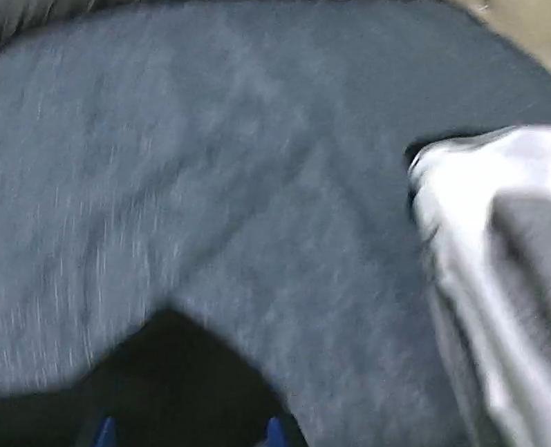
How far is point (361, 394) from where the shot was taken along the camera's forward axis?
238 mm

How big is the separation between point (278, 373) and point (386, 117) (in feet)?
0.963

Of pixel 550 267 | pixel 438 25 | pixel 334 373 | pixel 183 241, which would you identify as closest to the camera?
pixel 550 267

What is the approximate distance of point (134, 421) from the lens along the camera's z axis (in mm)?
217

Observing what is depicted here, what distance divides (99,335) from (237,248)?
0.116 metres

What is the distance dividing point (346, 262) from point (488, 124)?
10.16 inches

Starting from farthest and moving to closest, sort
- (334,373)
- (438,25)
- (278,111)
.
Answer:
(438,25)
(278,111)
(334,373)

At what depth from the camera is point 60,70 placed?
0.505m

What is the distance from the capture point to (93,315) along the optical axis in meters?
0.264

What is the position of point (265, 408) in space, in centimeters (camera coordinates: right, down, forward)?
(-0.3, 10.7, 23.0)

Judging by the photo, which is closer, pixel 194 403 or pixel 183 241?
pixel 194 403

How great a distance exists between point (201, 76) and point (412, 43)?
0.984ft

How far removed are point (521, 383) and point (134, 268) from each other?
0.835 feet

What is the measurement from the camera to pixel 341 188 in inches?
13.97

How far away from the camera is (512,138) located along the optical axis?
0.815 ft

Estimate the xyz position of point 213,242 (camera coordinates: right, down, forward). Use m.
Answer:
(-0.046, 0.014, 0.312)

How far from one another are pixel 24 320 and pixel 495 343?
0.963 ft

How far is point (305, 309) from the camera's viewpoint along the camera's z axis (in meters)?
0.277

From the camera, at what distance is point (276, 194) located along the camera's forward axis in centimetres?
34.8

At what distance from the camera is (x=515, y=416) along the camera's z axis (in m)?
0.147

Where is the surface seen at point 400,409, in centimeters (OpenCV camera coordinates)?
(8.0, 10.7, 23.2)

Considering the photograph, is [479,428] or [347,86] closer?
[479,428]

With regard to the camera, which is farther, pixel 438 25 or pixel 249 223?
pixel 438 25
